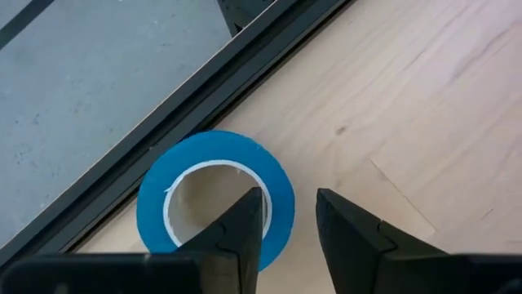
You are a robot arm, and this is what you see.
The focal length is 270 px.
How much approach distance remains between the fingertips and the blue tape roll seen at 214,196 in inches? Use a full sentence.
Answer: The forward distance from the fingertips along the gripper's axis to the blue tape roll seen at 214,196 is 0.8 inches.
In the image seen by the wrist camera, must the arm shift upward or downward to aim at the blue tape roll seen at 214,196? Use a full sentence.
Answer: To point straight at the blue tape roll seen at 214,196, the robot's hand shifts in its camera picture down.
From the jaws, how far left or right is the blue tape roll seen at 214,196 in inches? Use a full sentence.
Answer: The off-center distance of the blue tape roll seen at 214,196 from the gripper centerline is 1.4 inches to the left.
